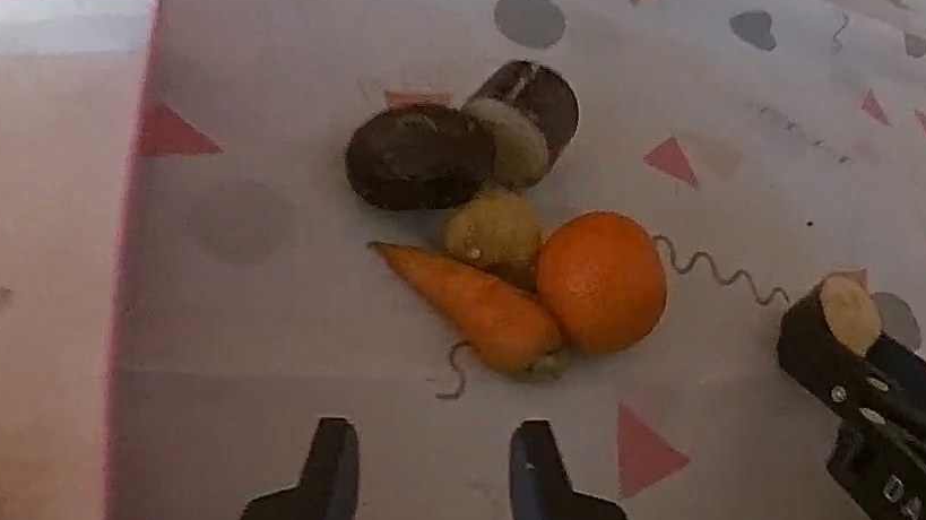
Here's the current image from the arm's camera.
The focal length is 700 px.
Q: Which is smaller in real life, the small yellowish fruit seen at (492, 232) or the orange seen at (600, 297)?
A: small yellowish fruit
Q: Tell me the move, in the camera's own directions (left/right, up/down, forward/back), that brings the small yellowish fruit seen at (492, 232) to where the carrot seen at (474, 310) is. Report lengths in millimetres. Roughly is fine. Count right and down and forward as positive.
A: [-5, +21, -9]
